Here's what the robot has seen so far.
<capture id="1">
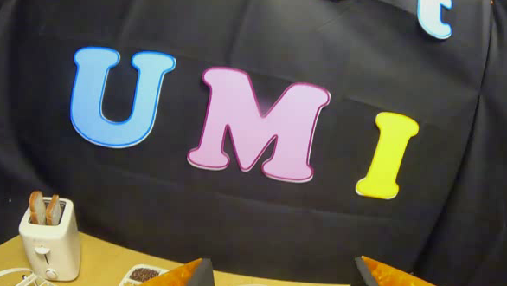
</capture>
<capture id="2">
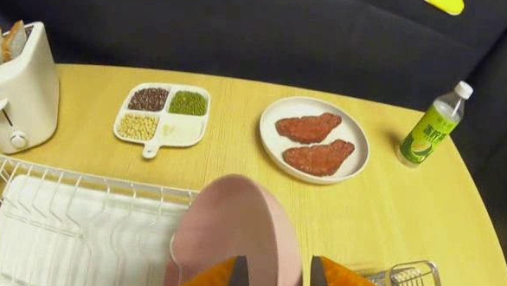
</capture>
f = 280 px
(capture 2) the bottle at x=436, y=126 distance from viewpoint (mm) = 411
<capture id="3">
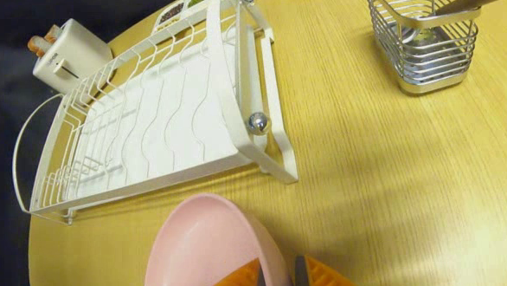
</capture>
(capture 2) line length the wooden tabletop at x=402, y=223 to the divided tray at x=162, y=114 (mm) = 444
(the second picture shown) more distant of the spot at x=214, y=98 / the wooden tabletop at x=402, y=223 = spot at x=214, y=98
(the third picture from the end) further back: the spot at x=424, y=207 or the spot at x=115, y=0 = spot at x=424, y=207
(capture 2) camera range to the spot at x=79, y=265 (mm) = 263
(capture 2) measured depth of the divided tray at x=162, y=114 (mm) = 453
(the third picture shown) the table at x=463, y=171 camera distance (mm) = 175
